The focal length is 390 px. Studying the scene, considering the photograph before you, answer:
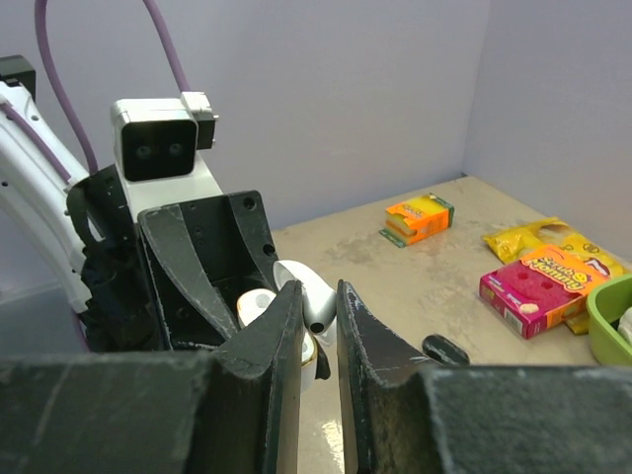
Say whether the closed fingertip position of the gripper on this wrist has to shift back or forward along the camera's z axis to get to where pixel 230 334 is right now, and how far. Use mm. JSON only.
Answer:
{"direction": "forward", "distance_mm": 34}

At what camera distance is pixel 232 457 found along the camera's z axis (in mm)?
47

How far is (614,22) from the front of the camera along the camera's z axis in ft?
1.957

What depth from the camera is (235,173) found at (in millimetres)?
753

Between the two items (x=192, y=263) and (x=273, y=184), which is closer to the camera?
(x=192, y=263)

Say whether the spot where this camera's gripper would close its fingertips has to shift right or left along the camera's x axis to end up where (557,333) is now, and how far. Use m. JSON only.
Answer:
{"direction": "right", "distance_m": 0.334}

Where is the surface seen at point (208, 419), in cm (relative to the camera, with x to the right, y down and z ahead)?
(-1.1, 1.7, 3.7)

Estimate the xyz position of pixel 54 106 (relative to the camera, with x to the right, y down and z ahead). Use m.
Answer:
(-0.408, -0.207, 0.582)

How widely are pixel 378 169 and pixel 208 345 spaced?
2.454 ft

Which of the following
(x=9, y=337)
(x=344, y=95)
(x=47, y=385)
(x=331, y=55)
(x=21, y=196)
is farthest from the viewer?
(x=344, y=95)

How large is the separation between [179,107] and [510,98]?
786mm

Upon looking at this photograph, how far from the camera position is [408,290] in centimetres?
64.0

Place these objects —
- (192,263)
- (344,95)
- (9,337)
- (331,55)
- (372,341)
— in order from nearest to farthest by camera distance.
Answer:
(372,341), (192,263), (9,337), (331,55), (344,95)

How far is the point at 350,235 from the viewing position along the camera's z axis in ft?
2.565

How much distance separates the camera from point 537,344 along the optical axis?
0.534m

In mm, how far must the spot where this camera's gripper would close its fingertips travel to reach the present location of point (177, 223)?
103

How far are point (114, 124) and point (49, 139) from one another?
201 millimetres

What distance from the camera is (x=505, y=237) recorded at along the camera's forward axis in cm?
69.8

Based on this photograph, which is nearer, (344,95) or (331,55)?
(331,55)

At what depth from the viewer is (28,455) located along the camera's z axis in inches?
1.15

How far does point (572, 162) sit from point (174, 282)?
2.522 ft

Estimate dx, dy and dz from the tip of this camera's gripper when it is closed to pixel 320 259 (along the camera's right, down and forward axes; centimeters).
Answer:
(-0.5, 1.2, 57.6)

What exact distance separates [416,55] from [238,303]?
75.7 cm

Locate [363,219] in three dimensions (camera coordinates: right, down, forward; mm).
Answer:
(85, -49, 825)

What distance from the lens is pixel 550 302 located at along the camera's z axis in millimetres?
533

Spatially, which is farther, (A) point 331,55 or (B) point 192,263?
(A) point 331,55

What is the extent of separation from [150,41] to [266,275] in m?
0.551
